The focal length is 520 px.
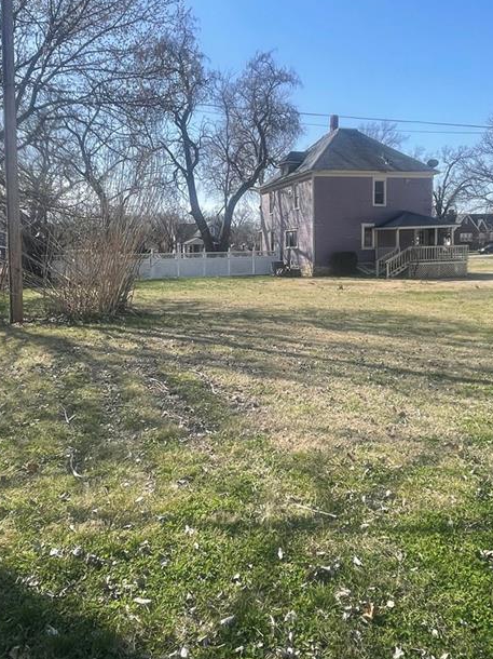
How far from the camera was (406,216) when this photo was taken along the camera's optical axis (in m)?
29.0

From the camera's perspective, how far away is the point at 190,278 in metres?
29.3

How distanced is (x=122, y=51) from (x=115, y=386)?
871 cm

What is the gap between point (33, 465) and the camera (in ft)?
12.1

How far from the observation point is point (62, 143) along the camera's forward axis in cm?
1185

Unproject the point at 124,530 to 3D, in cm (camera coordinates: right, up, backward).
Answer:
(-66, -108, -285)

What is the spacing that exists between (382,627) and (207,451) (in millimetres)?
1970

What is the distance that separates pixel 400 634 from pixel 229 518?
1.10m

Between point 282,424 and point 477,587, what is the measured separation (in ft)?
7.45

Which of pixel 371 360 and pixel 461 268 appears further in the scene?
pixel 461 268

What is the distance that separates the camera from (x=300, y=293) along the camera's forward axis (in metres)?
18.2

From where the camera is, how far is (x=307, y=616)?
7.39 feet

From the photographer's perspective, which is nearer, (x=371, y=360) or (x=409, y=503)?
(x=409, y=503)

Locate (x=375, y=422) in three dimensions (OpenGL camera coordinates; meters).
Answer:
(1.10, -0.79, -4.56)

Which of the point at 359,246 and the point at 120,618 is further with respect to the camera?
the point at 359,246

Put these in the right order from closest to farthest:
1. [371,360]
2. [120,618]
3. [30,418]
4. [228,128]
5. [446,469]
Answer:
[120,618], [446,469], [30,418], [371,360], [228,128]

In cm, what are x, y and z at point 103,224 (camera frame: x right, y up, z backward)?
(-285, 209, -1024)

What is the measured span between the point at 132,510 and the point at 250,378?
3172mm

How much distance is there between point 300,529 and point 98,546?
3.46ft

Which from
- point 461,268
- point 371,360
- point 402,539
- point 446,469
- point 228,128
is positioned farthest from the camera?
point 228,128

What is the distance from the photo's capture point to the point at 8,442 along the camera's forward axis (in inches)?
161

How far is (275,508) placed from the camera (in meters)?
3.10

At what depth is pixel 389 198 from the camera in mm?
30101
